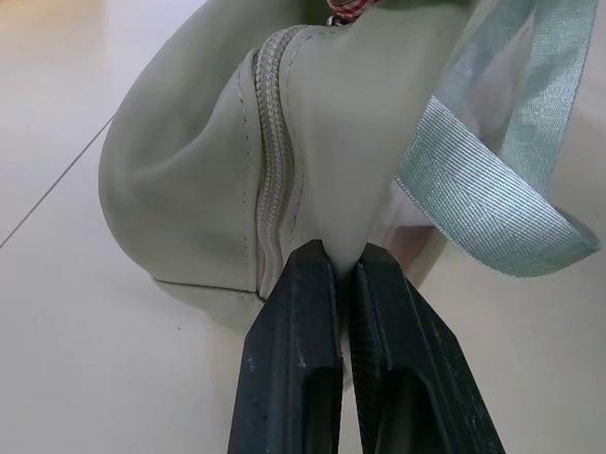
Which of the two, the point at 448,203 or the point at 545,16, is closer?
the point at 448,203

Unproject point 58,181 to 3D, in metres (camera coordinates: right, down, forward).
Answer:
(-0.160, -0.030, 0.265)

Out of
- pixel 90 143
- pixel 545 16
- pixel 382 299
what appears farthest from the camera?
pixel 90 143

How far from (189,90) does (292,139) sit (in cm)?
3.0

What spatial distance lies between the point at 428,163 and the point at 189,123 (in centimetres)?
6.1

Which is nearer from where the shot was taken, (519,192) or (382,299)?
(382,299)

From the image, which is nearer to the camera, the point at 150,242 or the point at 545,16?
the point at 150,242

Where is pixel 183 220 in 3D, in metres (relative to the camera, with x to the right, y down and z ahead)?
(-0.033, -0.002, 0.112)

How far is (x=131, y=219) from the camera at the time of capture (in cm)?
11.1

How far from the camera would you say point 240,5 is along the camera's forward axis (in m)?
0.104

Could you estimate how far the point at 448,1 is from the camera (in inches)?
3.07

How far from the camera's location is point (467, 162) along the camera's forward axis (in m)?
0.101

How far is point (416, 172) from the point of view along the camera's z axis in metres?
0.107

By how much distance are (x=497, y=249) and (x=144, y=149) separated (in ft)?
0.306

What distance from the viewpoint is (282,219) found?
0.108 metres

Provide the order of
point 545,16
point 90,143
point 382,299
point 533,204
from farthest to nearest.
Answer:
point 90,143 > point 545,16 > point 533,204 > point 382,299

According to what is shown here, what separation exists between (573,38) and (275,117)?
0.165 meters

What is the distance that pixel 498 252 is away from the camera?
107 mm

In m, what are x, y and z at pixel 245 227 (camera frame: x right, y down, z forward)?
(-0.016, 0.000, 0.113)

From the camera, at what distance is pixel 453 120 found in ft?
0.321

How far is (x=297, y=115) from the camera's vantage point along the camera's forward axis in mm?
86

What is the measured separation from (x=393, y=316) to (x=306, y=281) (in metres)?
0.017

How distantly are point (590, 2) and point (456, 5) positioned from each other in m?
0.145
